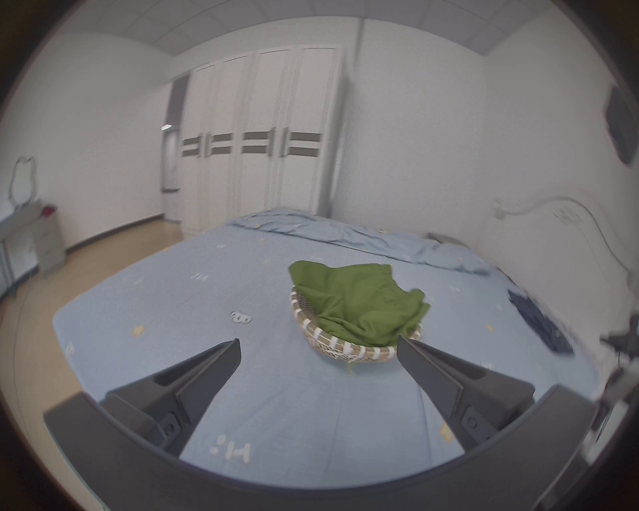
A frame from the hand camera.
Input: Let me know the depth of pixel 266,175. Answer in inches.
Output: Estimated at 52.7 in.
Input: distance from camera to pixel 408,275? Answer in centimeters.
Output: Roughly 67.1 cm from the viewpoint.
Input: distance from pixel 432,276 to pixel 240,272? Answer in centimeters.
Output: Close to 78.8 cm.
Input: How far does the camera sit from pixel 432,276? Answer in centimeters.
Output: It's 69.9 cm away.
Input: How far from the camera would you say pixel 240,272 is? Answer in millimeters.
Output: 528 mm, roughly.
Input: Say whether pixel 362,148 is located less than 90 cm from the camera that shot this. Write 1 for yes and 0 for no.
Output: 0
